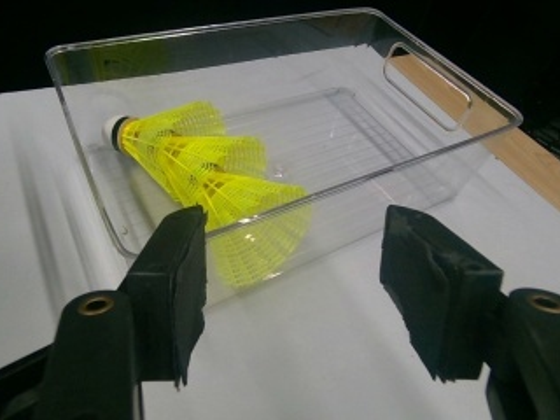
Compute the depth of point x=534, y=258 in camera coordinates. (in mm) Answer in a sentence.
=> Point x=534, y=258 sits about 283 mm away.
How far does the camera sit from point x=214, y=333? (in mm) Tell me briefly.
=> Somewhere near 206 mm.
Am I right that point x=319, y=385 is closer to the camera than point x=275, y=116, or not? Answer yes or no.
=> yes
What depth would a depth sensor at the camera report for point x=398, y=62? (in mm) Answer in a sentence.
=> The camera is 414 mm from point x=398, y=62.
